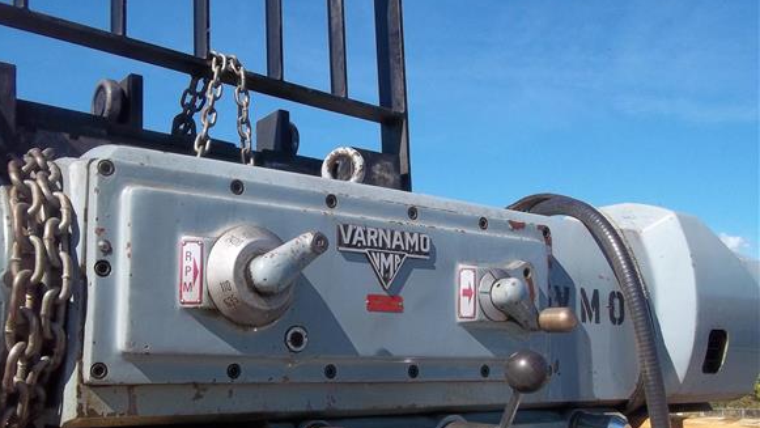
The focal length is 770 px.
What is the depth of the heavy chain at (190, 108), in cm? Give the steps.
Endpoints: (196, 76), (182, 138)
Actual size: about 15.7 cm
Apparent size = sqrt((196 - 182)^2 + (138 - 76)^2) = 64 px
Distance = focal length * actual size / apparent size = 770 * 15.7 / 64 = 188.9 cm
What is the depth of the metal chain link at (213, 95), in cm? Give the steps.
Endpoints: (218, 52), (202, 157)
Actual size: about 25.5 cm
Apparent size = sqrt((218 - 202)^2 + (157 - 52)^2) = 106 px
Distance = focal length * actual size / apparent size = 770 * 25.5 / 106 = 185.2 cm
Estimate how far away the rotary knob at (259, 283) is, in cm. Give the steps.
Endpoints: (209, 251), (326, 250)
Actual size: about 11.8 cm
Apparent size = sqrt((326 - 209)^2 + (251 - 250)^2) = 117 px
Distance = focal length * actual size / apparent size = 770 * 11.8 / 117 = 77.7 cm
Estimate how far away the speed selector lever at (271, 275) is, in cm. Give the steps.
Endpoints: (210, 249), (327, 249)
Actual size: about 11.8 cm
Apparent size = 327 - 210 = 117 px
Distance = focal length * actual size / apparent size = 770 * 11.8 / 117 = 77.7 cm
